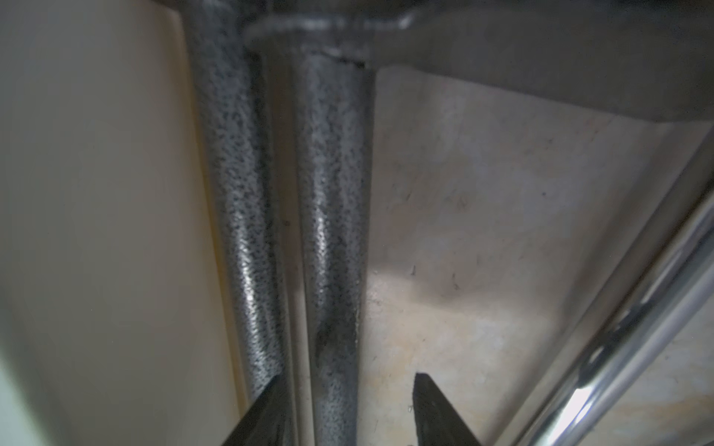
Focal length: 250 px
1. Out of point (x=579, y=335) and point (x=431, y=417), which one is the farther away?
Point (x=579, y=335).
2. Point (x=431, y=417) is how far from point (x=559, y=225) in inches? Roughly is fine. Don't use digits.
Three inches.
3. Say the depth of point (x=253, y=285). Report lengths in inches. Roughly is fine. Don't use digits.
Four inches.
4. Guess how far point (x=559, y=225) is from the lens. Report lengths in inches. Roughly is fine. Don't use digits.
Four inches.
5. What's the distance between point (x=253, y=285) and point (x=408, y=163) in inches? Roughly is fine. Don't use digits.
Three inches.
